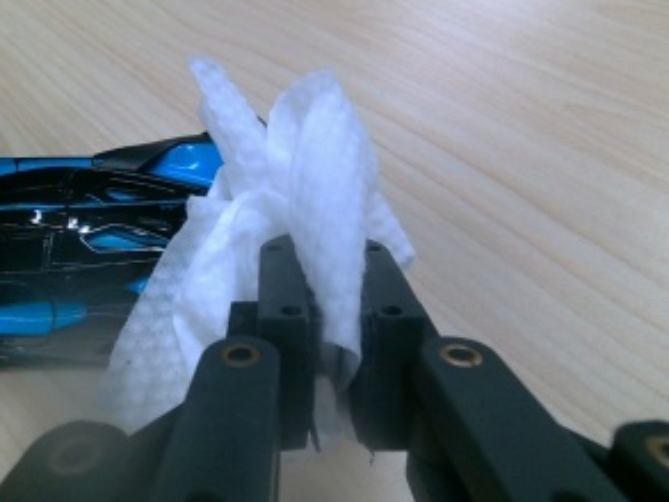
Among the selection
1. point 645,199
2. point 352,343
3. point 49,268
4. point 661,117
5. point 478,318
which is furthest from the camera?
point 661,117

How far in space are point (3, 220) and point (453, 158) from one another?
5.74 inches

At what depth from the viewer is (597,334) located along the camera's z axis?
0.147m

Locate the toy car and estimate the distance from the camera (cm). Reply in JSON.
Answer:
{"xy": [10, 258], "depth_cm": 12.0}

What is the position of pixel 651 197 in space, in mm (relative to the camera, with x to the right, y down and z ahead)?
(103, -18, 175)

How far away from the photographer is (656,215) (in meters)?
0.171

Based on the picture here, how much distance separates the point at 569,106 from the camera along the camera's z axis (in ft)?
0.654

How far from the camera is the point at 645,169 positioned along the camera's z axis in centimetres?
18.2

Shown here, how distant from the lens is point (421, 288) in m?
0.154

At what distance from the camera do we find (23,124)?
7.53 inches

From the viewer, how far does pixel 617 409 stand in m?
0.136

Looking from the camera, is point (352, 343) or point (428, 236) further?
point (428, 236)

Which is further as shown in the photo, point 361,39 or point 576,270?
point 361,39

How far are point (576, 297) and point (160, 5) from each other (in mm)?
225

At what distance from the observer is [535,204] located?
0.566 ft

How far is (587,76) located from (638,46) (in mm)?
31

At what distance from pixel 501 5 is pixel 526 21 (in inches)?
0.63

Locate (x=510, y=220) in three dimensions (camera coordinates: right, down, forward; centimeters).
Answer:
(5.6, -1.0, 16.9)
